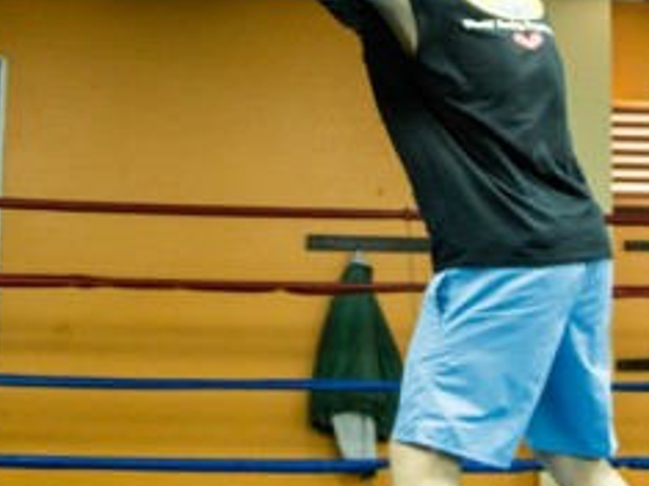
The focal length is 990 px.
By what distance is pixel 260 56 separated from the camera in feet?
12.9

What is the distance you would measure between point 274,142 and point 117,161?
2.03 ft

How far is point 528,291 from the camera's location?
4.56 feet

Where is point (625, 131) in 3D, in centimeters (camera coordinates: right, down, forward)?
(124, -46, 423)

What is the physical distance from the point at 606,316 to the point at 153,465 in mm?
1614

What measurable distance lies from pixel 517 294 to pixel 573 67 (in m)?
2.78

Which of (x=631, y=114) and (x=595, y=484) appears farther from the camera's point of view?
(x=631, y=114)

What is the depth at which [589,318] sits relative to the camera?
1494mm

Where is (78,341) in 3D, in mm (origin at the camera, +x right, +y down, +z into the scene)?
(-928, 369, 3683)

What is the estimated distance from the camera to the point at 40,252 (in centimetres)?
371

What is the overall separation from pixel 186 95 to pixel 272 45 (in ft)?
1.30

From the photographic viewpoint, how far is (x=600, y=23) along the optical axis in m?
4.03

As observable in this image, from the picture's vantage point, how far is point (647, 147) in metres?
4.23

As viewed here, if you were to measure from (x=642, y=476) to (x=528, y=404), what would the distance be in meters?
2.72

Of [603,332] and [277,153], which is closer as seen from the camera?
[603,332]

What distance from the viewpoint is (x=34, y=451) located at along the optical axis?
3626 mm

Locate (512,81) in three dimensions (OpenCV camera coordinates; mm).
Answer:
(265, -230, 1442)

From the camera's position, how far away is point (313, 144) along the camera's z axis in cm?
393

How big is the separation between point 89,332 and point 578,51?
2.19m

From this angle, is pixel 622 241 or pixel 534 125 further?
pixel 622 241

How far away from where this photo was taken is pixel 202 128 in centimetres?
388
